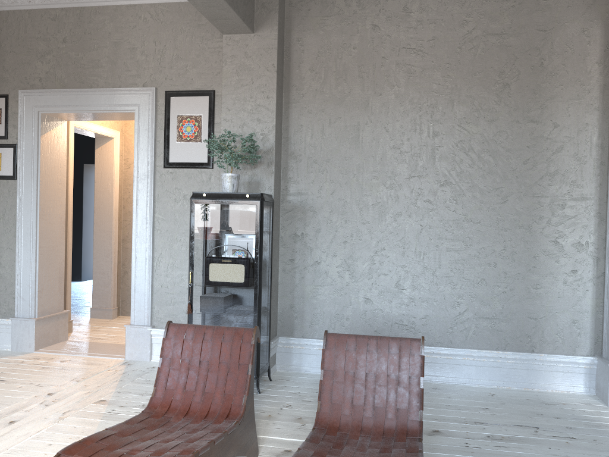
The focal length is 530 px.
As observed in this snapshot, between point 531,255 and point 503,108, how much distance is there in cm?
117

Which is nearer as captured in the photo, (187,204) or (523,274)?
(523,274)

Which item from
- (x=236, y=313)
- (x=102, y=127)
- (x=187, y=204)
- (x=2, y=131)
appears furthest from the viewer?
(x=102, y=127)

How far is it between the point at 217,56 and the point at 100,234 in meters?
3.06

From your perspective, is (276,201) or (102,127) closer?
(276,201)

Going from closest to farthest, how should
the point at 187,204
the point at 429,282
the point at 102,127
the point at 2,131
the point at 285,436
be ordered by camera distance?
the point at 285,436 < the point at 429,282 < the point at 187,204 < the point at 2,131 < the point at 102,127

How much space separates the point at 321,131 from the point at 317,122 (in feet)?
0.26

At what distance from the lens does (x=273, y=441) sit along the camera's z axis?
9.93ft

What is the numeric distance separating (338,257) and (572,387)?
2.06 meters

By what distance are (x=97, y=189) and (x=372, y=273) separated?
12.8 ft

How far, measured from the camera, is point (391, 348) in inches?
102

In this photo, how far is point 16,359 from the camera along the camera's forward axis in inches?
180

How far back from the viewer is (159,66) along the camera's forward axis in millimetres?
4624

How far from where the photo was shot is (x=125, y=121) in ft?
21.8

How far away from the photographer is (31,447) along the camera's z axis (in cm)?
286

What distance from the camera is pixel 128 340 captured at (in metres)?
4.65

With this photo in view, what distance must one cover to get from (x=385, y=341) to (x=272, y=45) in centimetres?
270

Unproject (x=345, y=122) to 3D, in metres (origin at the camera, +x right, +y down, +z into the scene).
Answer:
(0.15, -0.88, 4.35)

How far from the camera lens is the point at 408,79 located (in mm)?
4257

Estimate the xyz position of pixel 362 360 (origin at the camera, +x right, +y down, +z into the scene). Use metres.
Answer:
(0.17, 0.65, 2.58)

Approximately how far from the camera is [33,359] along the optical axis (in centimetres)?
458

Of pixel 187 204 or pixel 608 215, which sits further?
pixel 187 204

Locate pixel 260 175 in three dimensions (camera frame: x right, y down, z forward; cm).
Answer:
(-54, -43, 427)
